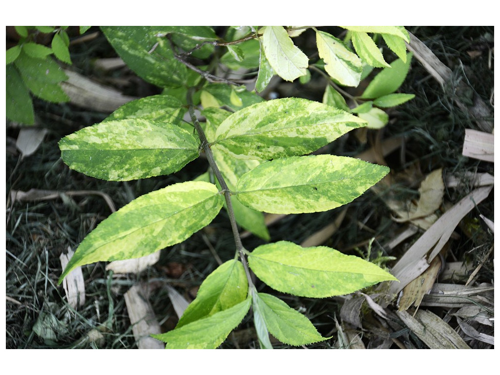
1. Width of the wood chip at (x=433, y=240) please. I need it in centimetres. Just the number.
1.4
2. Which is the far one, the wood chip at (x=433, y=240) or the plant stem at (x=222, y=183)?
wood chip
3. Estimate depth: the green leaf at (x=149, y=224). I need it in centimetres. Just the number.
31.7
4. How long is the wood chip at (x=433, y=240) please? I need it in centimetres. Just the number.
8.7
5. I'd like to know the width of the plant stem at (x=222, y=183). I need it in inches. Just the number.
0.1
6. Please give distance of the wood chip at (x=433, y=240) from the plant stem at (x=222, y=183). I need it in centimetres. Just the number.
14.4
